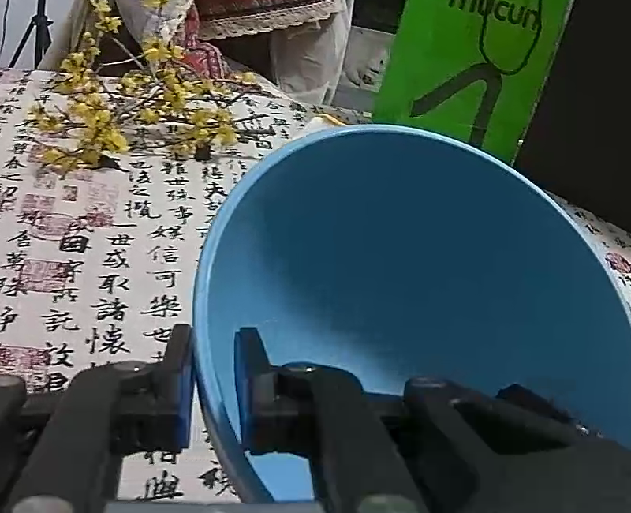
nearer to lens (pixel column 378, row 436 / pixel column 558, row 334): pixel column 378, row 436
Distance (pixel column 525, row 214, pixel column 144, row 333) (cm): 27
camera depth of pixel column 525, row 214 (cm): 21
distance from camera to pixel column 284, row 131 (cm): 69
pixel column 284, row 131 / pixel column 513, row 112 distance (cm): 30
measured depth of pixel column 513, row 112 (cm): 72
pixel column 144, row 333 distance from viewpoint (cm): 39
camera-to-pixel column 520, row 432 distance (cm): 9
